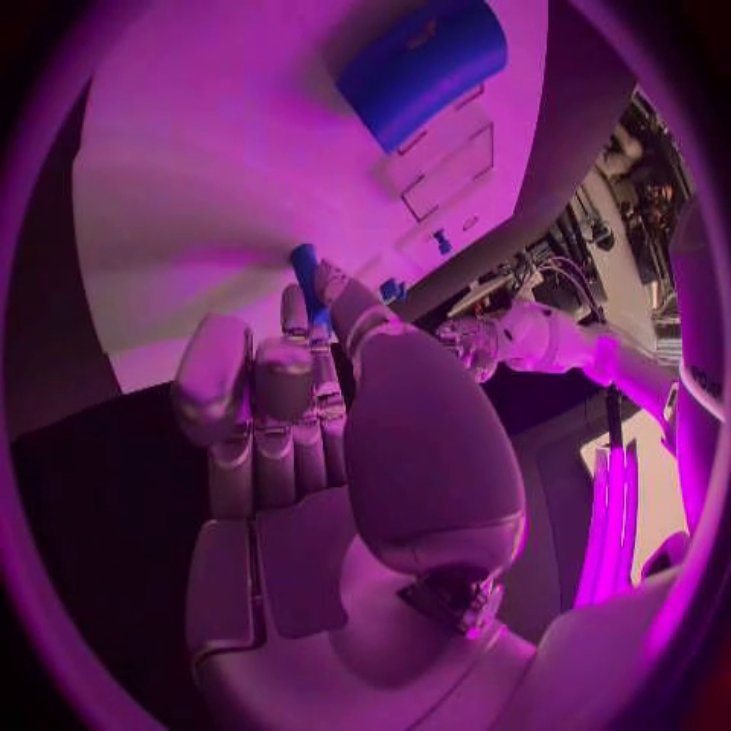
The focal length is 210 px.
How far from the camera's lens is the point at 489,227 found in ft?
0.814

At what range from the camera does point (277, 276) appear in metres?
0.139

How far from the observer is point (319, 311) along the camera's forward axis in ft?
0.376

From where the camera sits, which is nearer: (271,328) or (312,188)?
(312,188)

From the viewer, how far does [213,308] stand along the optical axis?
0.123 m

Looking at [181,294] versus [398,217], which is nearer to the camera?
[181,294]

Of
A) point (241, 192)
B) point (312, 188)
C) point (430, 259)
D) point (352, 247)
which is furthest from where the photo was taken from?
point (430, 259)

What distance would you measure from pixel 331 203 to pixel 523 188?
0.841 ft

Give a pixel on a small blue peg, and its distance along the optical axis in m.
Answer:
(305, 273), 0.114 m

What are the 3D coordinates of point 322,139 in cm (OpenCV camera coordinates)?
(-1.7, -8.2, 7.0)

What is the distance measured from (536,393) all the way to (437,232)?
3328 mm

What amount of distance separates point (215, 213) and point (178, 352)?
11.7 centimetres

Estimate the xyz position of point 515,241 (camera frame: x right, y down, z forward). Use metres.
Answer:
(0.388, -0.249, 0.393)

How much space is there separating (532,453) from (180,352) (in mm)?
3519

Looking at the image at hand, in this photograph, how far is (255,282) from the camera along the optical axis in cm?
13.0

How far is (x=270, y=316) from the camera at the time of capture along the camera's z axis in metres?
0.180

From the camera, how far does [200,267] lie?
8.9cm

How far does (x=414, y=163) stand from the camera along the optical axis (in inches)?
3.60
